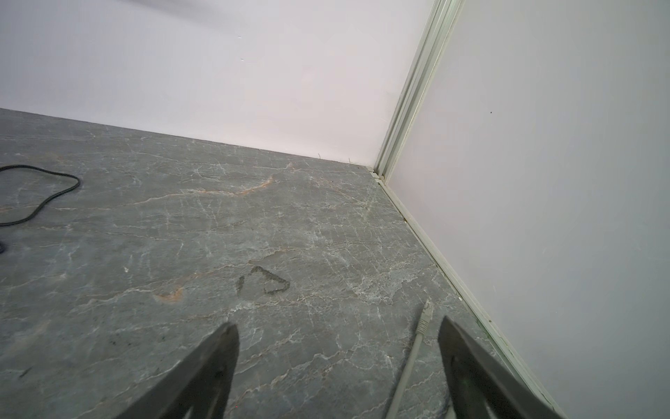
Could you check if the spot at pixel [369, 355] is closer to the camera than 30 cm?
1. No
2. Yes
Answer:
2
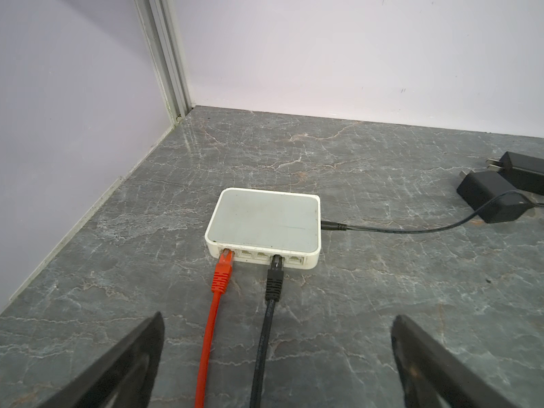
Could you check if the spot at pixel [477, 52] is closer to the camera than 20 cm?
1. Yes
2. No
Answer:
2
